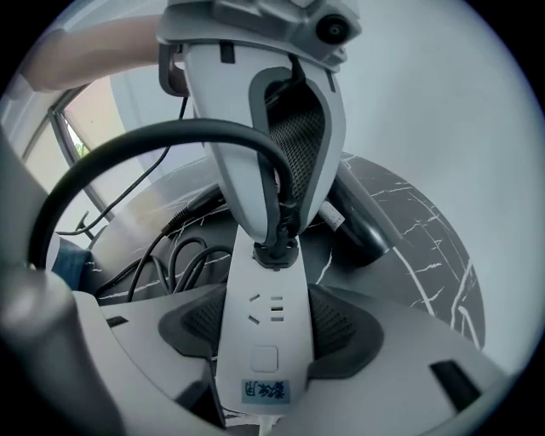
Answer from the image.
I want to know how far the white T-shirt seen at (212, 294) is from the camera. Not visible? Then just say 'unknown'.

unknown

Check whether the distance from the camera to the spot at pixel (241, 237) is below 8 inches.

yes

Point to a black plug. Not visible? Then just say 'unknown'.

(274, 253)

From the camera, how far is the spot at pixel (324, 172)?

3.5 inches

